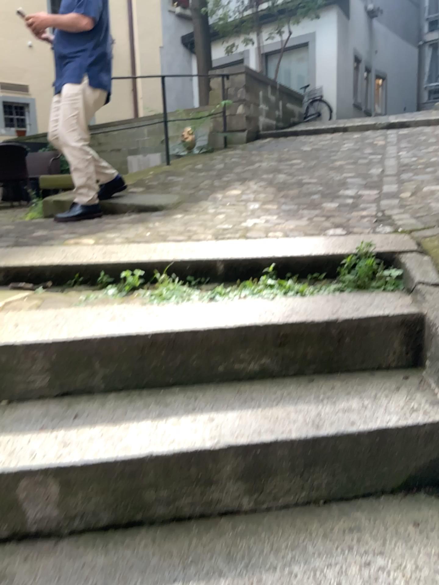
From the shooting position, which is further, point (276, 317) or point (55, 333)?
point (276, 317)

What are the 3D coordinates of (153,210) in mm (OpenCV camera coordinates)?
(-381, -442, 2859)

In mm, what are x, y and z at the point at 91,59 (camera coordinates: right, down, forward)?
(-759, -1355, 2932)

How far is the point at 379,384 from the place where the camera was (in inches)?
52.2

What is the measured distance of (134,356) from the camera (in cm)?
137

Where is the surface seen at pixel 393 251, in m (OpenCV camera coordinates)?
(0.66, -0.13, 1.86)

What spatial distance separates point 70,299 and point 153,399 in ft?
1.67

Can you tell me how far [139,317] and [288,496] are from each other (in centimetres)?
61

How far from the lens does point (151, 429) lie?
1130 millimetres

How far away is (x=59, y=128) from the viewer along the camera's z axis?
3004 mm

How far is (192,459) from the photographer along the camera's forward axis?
109 cm

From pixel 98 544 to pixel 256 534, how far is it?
327mm

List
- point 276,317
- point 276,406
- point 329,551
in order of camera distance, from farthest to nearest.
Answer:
point 276,317
point 276,406
point 329,551

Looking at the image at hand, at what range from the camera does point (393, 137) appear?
14.8 ft

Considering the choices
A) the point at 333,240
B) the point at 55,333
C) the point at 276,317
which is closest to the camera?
the point at 55,333

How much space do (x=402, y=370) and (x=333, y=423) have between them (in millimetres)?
394

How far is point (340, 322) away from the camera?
1.42 m

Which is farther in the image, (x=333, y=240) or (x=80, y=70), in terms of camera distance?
(x=80, y=70)

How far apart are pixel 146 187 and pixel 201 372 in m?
2.54

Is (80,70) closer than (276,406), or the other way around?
(276,406)

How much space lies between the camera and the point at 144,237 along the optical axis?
2109 mm

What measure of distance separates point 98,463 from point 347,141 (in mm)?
4202

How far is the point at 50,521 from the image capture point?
1.08 m
